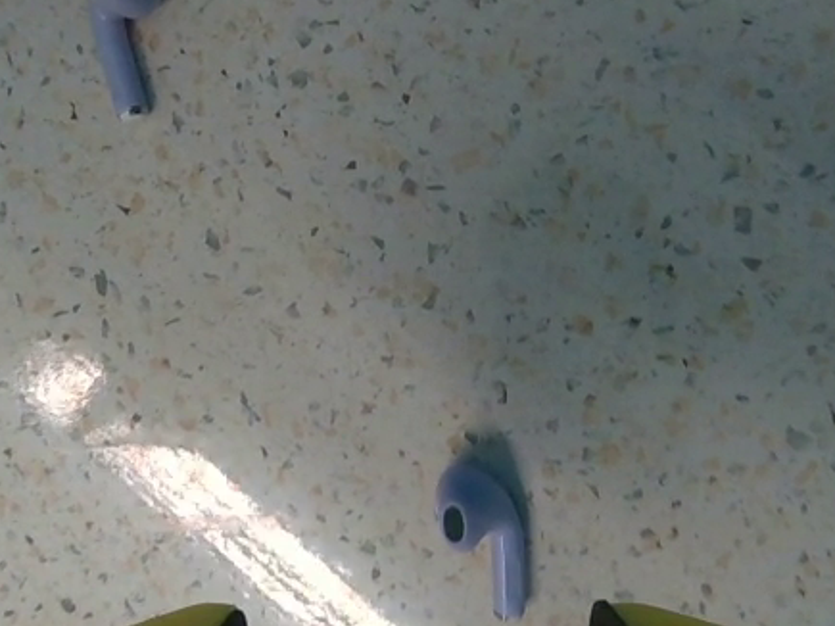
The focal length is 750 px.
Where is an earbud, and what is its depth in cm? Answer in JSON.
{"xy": [477, 507], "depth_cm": 13.3}
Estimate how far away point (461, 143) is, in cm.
13.6
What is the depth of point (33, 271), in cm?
15.7
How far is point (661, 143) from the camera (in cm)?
13.0
